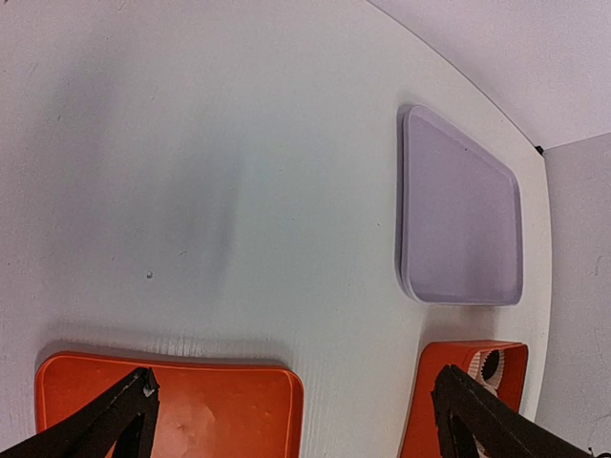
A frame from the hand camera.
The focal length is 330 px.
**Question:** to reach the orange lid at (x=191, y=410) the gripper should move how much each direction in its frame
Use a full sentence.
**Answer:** Along the gripper's own axes, the orange lid at (x=191, y=410) is offset from the fingertips by 2.8in to the left, 4.3in down and 2.1in forward.

